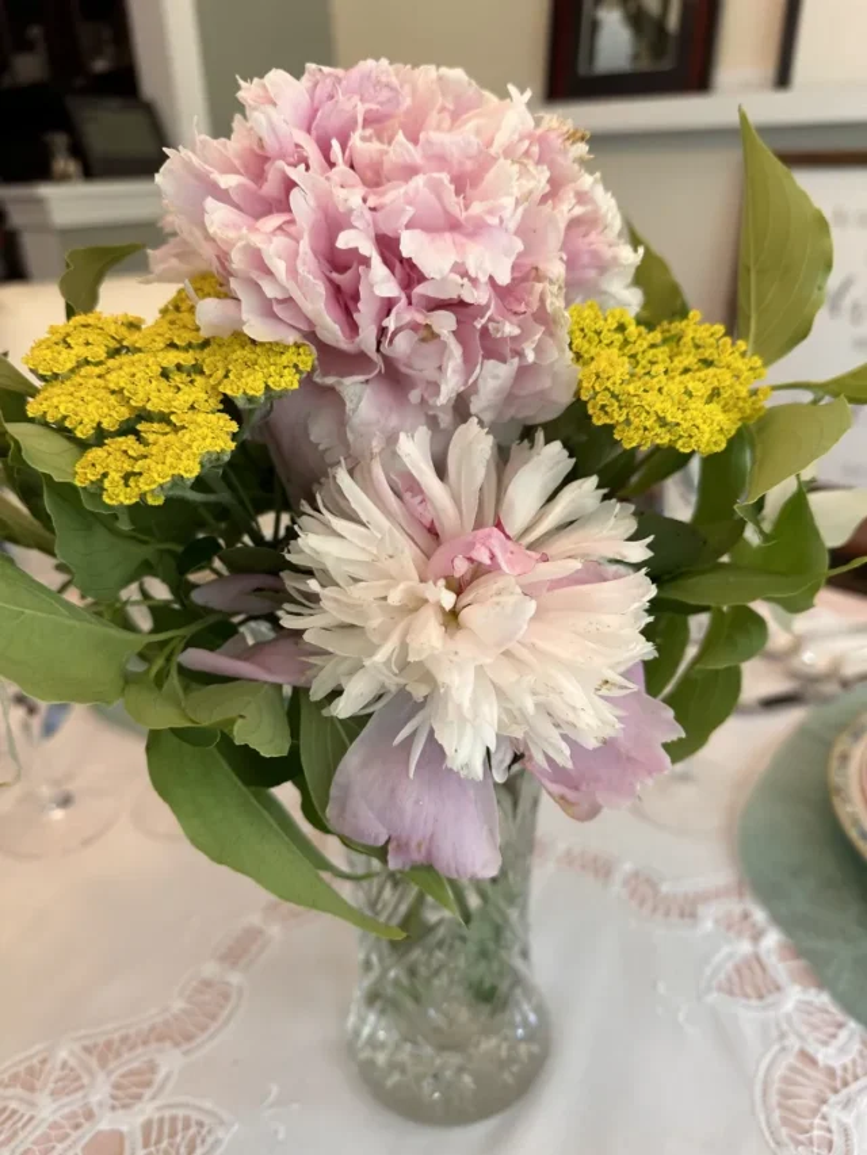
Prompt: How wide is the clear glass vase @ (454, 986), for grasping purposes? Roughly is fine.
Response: 0.08 m

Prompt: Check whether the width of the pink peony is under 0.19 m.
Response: Yes

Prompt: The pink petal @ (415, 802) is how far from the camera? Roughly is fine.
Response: 0.39 m

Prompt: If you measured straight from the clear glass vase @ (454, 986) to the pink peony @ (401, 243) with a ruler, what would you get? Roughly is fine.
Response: 0.31 m

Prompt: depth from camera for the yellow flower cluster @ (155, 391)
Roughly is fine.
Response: 0.36 m

